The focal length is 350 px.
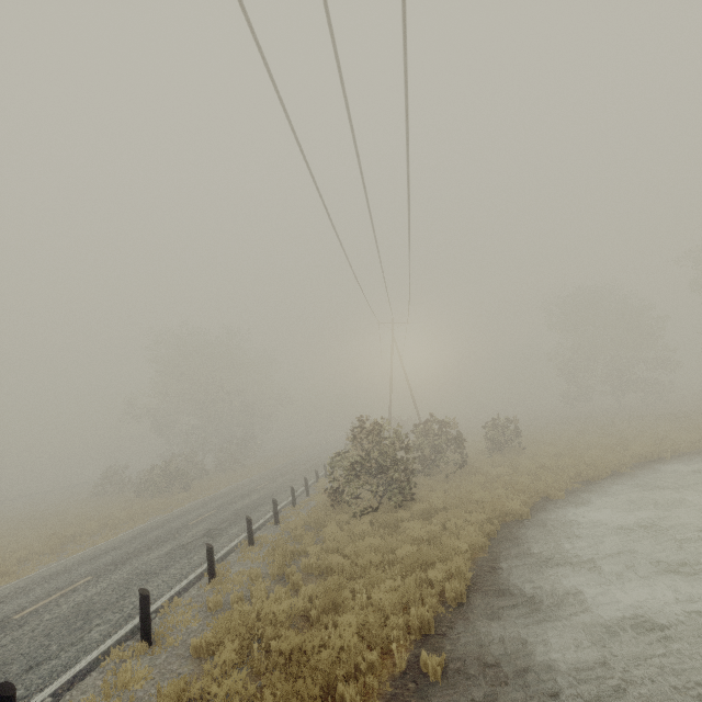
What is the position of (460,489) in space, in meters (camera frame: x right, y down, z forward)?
(4.73, 6.02, 15.23)

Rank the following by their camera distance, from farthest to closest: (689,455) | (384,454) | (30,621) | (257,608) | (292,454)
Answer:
1. (292,454)
2. (689,455)
3. (384,454)
4. (30,621)
5. (257,608)

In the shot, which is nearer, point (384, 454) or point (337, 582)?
point (337, 582)

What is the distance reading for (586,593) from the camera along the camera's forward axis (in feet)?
22.8

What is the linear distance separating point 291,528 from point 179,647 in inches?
247

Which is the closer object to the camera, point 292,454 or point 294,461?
point 294,461

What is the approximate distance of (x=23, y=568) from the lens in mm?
13258

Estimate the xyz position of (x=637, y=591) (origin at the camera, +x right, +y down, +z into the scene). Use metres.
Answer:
(5.57, 4.68, 6.82)

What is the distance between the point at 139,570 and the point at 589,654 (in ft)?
38.0

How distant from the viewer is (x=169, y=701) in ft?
15.8

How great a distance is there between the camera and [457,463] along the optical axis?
18672 millimetres

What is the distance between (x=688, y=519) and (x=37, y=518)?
34.9 metres

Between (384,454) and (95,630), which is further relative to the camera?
(384,454)

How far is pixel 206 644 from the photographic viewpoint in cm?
637

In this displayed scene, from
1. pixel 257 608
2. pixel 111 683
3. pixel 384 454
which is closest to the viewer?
pixel 111 683

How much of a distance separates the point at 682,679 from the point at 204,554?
11.7 m

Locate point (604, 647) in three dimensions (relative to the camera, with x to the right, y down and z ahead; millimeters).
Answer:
(3990, 4662, 5516)

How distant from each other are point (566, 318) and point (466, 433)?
17.2 metres

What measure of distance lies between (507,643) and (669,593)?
3.49 metres

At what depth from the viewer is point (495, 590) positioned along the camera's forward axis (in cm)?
745

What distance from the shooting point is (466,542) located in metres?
9.26

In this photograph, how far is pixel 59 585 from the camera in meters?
10.5
